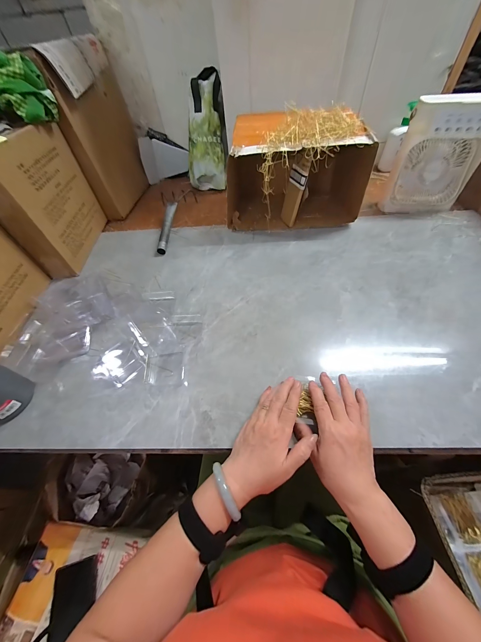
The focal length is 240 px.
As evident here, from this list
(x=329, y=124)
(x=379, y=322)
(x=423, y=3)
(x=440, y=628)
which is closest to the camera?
(x=440, y=628)

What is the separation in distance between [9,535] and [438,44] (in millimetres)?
1785

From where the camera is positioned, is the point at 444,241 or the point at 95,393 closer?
the point at 95,393

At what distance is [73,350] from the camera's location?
45.9cm

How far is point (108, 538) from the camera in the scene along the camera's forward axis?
511mm

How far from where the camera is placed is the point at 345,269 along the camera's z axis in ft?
1.865

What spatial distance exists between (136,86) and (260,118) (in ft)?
1.644

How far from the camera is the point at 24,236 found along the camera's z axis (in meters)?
0.525

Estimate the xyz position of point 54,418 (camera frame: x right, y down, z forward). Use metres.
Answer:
(-0.315, 0.165, 0.400)

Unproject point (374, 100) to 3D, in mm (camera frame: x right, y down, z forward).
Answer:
(466, -766, 819)

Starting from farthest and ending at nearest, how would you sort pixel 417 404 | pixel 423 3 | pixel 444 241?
1. pixel 423 3
2. pixel 444 241
3. pixel 417 404

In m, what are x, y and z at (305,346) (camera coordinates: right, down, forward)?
(0.121, 0.048, 0.441)

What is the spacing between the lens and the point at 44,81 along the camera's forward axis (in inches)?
20.26

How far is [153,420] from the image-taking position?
385 millimetres

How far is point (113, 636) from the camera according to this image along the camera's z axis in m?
0.235

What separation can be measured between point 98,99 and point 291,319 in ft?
2.697

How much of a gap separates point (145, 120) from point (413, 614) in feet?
4.345

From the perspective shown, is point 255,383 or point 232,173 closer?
point 255,383

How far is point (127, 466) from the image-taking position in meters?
0.702

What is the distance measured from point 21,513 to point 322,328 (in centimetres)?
83.0

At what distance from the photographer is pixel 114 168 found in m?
0.749

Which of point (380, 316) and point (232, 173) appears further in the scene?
point (232, 173)

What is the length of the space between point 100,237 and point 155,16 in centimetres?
64.6
